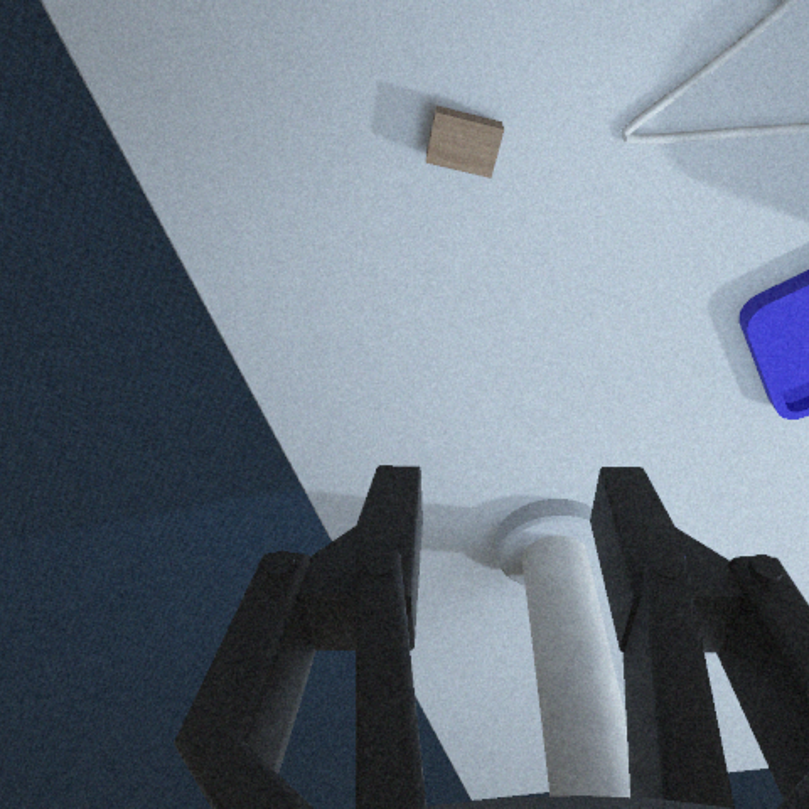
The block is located 8.9 inches from the end effector's fingertips.
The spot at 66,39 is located 12.0 inches from the end effector's fingertips.
